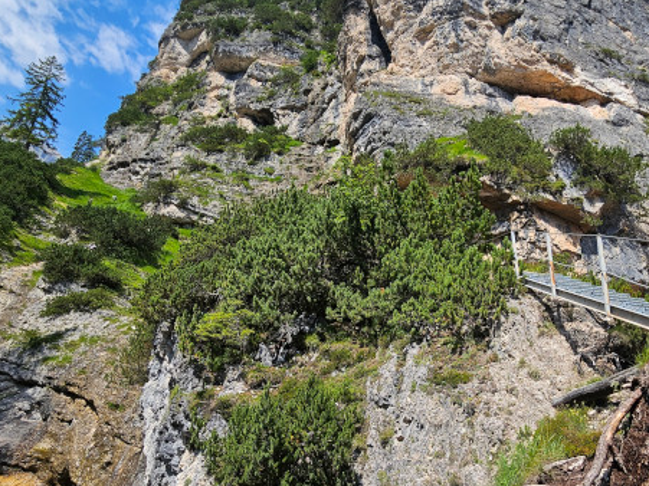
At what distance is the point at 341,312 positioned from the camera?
10376mm

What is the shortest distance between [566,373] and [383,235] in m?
5.34

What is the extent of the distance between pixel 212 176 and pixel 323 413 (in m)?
25.2

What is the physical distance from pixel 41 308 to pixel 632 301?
2085 centimetres

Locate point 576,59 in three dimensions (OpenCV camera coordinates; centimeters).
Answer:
(1049, -764, 1999)

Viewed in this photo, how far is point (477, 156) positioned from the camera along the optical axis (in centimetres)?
1469

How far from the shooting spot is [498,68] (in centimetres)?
2007

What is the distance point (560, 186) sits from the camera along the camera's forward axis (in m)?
14.1

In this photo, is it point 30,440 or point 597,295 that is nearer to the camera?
point 597,295

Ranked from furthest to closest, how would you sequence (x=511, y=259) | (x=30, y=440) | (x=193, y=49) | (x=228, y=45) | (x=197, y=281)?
(x=193, y=49), (x=228, y=45), (x=30, y=440), (x=197, y=281), (x=511, y=259)

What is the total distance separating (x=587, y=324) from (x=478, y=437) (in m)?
3.38

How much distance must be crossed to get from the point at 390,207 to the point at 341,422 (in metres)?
5.67

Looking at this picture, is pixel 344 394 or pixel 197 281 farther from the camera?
pixel 197 281

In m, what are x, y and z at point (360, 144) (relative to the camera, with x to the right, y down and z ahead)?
(1.41, -3.52, 18.51)

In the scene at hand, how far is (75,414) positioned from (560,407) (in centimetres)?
1702

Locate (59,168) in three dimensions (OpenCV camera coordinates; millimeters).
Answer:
(-15913, -4409, 34845)

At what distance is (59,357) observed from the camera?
1966 cm

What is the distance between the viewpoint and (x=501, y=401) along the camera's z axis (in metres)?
7.21

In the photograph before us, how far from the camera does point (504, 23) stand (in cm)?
2134

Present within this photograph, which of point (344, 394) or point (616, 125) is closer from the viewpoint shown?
point (344, 394)

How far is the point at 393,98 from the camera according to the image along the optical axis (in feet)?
63.6

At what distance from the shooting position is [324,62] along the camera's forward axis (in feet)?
124

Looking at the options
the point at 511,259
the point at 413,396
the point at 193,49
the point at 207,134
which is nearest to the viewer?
the point at 413,396
